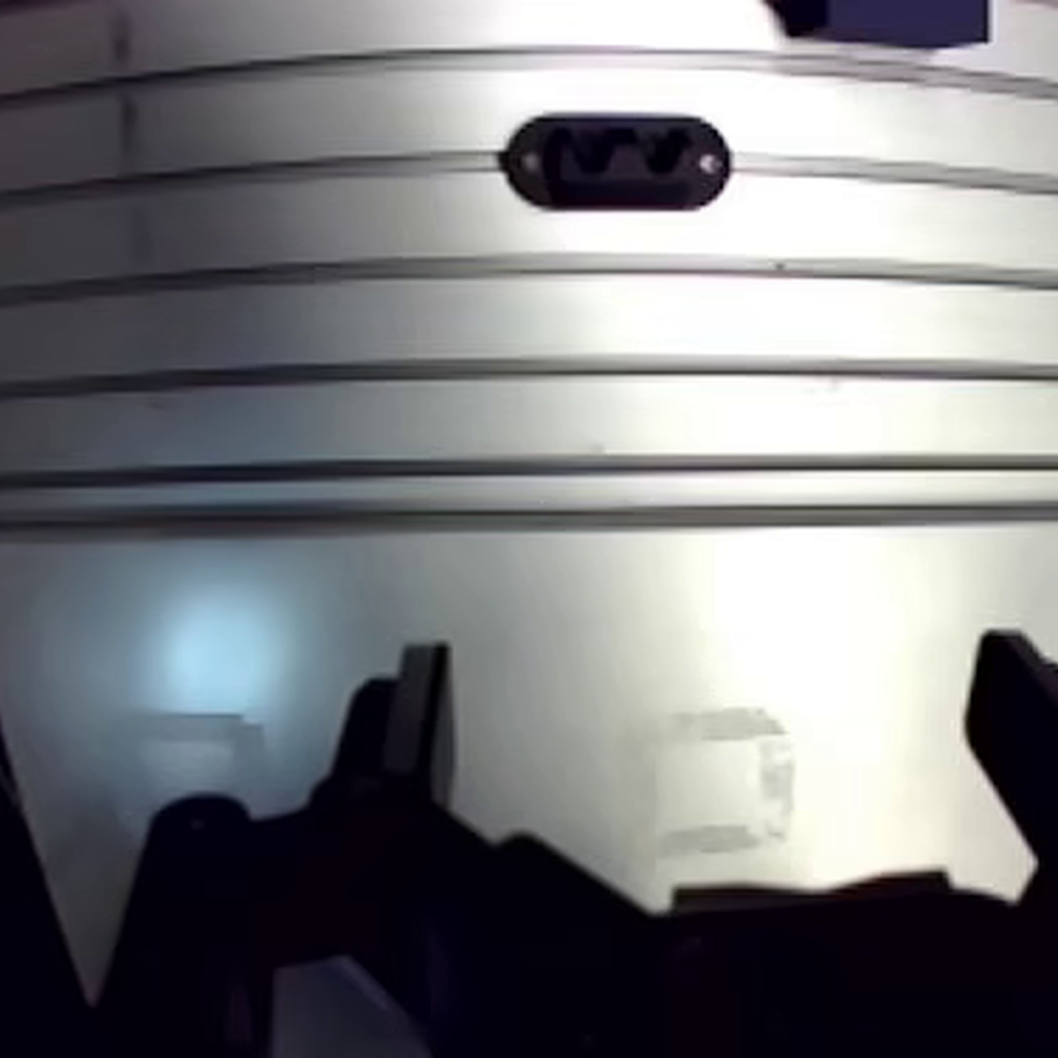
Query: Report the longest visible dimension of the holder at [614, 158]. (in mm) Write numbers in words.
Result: One hundred seven millimetres
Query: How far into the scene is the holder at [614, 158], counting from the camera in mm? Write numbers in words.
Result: Four hundred sixty-three millimetres
